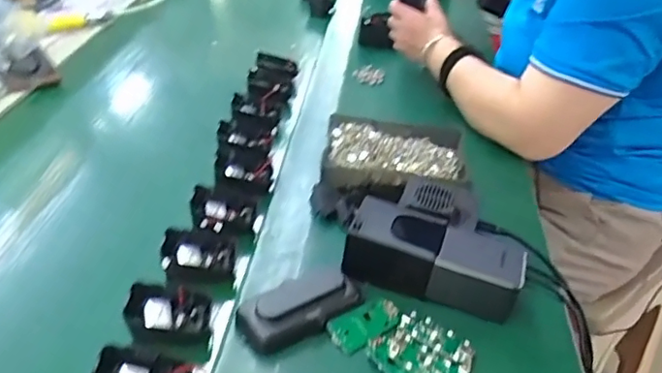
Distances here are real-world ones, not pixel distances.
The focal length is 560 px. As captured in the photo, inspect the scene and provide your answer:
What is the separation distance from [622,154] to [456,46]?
0.267 m

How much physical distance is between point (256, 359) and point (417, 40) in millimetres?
576

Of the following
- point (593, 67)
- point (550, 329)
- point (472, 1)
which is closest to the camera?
point (550, 329)

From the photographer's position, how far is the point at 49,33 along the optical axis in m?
0.960

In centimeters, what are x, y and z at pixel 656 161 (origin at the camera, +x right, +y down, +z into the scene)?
(43.4, -3.4, 75.1)

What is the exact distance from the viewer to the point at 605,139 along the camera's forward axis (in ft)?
2.408

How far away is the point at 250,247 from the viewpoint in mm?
585

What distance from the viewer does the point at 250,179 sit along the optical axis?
63.8 centimetres

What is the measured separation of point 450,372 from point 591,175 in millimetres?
443

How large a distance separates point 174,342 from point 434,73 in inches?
21.60

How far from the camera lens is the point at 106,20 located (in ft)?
3.375

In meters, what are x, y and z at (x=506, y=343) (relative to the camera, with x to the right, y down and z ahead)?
(0.153, 0.137, 0.490)

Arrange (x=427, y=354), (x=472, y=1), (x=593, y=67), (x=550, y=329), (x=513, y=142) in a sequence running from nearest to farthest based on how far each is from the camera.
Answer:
1. (x=427, y=354)
2. (x=550, y=329)
3. (x=593, y=67)
4. (x=513, y=142)
5. (x=472, y=1)

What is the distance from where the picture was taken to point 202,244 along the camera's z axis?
53.9 centimetres

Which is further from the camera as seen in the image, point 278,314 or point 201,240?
point 201,240

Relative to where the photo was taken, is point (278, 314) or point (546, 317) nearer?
point (278, 314)

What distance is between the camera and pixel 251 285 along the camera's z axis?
1.698 ft

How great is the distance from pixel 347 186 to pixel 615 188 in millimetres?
402

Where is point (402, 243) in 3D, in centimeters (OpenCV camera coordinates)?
(6.3, 5.0, 49.3)

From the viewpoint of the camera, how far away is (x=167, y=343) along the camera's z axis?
1.503 ft

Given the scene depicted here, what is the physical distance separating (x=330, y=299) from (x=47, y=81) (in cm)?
61.2

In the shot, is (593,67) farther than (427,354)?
Yes

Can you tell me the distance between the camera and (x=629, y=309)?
0.904 m
